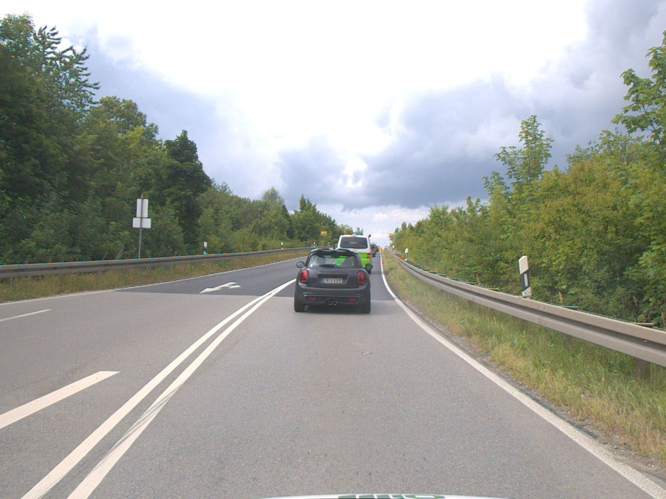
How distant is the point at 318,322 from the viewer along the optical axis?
43.3ft

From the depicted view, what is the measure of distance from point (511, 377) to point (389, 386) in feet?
5.10

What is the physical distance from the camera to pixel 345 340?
1081cm

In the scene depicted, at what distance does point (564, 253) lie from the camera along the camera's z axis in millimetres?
12166

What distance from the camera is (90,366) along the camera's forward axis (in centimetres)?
849

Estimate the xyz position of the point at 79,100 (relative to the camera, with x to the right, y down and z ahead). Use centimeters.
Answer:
(-1409, -789, 3786)

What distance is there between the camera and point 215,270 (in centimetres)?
3093

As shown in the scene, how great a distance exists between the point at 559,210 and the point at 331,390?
847 cm

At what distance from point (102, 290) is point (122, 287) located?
1175 millimetres

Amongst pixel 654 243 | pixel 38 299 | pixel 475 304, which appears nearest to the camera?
pixel 654 243

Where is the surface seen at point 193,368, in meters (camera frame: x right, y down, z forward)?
(-1.73, 1.41, 8.41)

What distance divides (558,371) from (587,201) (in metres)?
5.98

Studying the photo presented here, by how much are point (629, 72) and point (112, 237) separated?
2073 centimetres

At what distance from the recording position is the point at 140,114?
160ft

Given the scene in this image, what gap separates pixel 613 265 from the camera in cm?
1201

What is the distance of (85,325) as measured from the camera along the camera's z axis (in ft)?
40.2

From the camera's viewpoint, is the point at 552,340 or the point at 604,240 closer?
the point at 552,340

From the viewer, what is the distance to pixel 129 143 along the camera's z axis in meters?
44.8

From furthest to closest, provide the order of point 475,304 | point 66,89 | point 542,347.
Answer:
1. point 66,89
2. point 475,304
3. point 542,347

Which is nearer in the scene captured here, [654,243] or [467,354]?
[467,354]

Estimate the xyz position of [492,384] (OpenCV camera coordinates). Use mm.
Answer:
(1763, 1426, 7375)

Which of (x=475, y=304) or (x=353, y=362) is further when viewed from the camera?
(x=475, y=304)

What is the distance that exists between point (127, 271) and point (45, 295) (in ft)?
18.4
